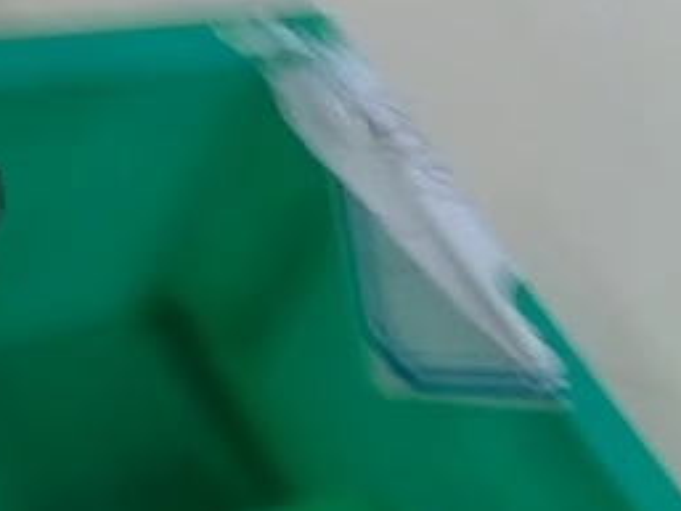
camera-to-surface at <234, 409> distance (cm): 25.5
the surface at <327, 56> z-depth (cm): 19.5
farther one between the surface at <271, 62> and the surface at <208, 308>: surface at <208, 308>
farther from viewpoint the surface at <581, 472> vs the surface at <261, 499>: surface at <261, 499>
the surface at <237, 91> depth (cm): 19.7
